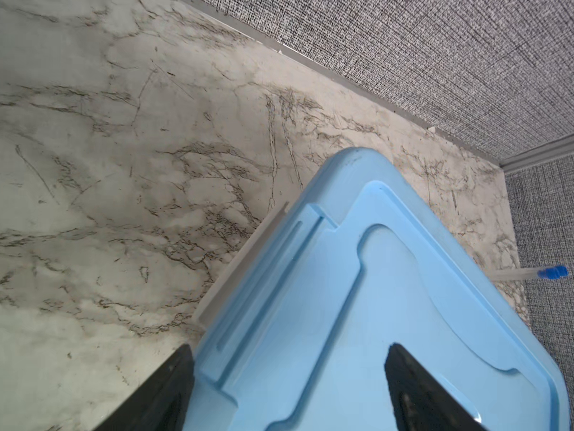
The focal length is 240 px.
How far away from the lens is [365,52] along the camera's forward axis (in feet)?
1.495

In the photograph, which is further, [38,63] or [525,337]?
[38,63]

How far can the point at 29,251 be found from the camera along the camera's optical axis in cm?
21.6

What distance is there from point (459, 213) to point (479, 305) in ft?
1.454

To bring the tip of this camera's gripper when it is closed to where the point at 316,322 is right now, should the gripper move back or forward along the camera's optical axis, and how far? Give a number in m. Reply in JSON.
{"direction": "forward", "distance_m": 0.035}

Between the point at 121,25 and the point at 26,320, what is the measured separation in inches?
12.19

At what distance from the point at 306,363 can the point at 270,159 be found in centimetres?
27.9

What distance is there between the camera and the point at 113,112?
271 mm

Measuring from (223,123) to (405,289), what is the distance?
28.7cm

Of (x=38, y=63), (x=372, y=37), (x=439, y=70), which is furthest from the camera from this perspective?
(x=439, y=70)

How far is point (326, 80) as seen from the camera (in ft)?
1.459

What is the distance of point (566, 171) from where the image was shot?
66.0 cm

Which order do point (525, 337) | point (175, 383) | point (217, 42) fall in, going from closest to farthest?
1. point (175, 383)
2. point (525, 337)
3. point (217, 42)

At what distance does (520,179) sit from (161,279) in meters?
1.000

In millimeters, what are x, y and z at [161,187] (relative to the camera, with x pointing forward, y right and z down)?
(277, -144, -29)

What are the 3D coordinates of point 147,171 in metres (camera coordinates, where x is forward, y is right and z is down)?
(0.274, -0.157, -0.046)

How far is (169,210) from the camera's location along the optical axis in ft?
0.905

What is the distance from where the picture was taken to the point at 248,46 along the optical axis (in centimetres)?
37.7

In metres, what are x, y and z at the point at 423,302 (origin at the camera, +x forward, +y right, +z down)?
(0.170, 0.097, 0.058)

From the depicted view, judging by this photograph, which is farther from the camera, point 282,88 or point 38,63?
point 282,88

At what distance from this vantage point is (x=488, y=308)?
7.92 inches

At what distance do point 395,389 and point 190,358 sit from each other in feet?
0.245

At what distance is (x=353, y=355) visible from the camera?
0.437ft

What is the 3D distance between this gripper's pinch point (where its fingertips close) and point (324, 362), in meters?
0.040

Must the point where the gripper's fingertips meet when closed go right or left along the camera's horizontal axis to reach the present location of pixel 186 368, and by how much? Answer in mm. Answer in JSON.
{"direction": "left", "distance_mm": 36}

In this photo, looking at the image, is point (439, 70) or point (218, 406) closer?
point (218, 406)

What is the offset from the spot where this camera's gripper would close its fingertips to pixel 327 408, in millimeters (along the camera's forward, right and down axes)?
(23, 20, 36)
